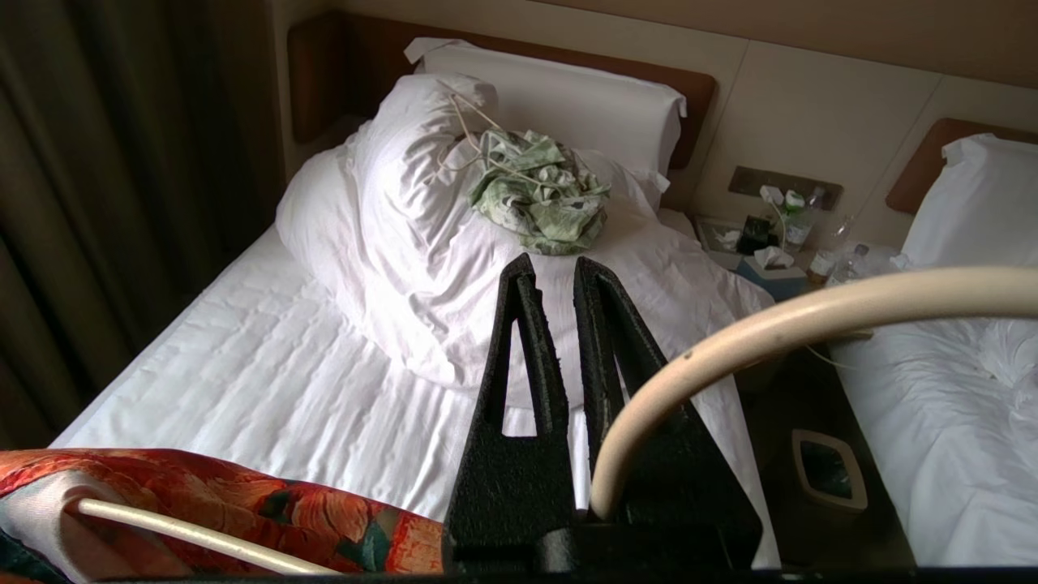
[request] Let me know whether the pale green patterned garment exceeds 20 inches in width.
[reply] nope
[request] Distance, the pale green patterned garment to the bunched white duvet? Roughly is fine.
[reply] 11 inches
